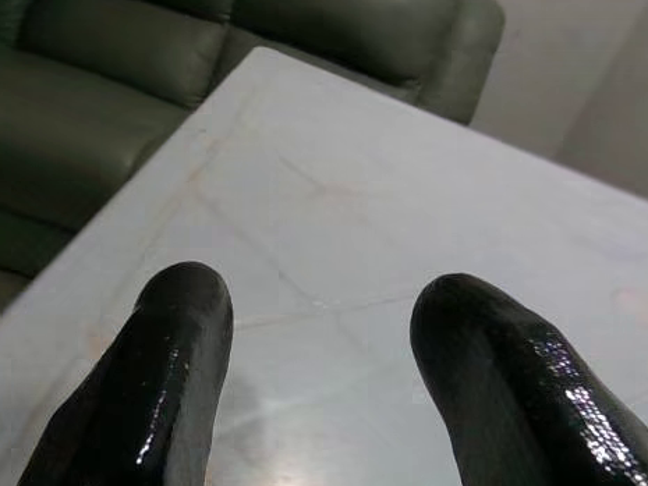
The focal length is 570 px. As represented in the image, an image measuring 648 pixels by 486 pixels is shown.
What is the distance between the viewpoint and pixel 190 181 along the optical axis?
0.37m

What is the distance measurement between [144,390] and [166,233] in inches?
10.22

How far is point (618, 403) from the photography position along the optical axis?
0.07 m

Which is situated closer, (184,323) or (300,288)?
(184,323)

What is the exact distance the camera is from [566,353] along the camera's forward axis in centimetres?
7.4

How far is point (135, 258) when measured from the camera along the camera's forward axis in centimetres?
28.2

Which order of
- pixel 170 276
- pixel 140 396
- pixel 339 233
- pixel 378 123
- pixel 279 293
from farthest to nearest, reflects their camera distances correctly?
1. pixel 378 123
2. pixel 339 233
3. pixel 279 293
4. pixel 170 276
5. pixel 140 396

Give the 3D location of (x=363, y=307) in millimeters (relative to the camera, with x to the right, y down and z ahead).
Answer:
(22, 36, 323)

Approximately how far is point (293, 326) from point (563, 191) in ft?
1.84

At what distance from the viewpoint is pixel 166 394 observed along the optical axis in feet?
0.21

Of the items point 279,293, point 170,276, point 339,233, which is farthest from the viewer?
point 339,233

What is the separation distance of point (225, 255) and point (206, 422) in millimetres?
237

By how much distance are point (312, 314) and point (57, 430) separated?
0.788ft

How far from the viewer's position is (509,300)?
0.295ft

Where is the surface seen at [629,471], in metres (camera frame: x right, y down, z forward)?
(0.032, 0.024, 0.061)

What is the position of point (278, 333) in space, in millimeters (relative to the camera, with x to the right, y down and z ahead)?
(-23, 44, 275)

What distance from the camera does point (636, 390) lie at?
359 mm

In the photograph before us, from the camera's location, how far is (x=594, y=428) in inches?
2.52

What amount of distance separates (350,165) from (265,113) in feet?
0.34

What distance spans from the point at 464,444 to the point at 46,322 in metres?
0.19

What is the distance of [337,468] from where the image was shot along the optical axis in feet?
0.72

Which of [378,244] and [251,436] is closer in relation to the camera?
[251,436]

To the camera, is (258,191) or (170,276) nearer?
(170,276)
